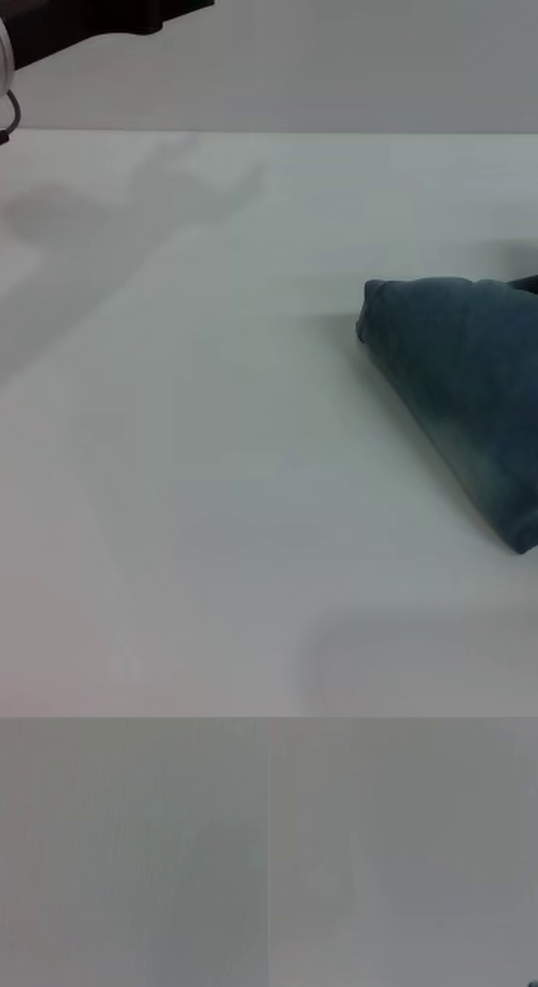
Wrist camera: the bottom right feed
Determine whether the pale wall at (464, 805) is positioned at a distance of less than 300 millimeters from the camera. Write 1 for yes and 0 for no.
0
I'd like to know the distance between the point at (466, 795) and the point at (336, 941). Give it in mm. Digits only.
208
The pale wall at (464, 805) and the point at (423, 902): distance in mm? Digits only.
102
